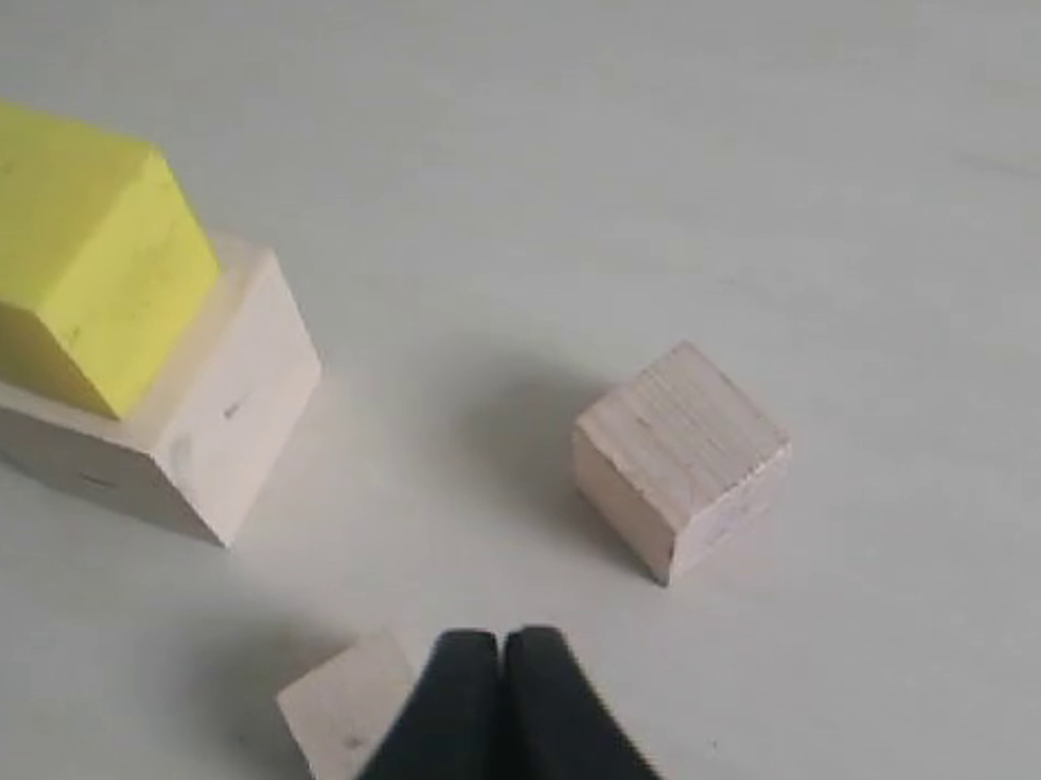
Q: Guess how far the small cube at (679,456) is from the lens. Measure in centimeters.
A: It's 33.6 centimeters away.
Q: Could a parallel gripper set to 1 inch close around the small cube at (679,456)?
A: No.
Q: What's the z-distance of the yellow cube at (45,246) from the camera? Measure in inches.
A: About 11.3 inches.
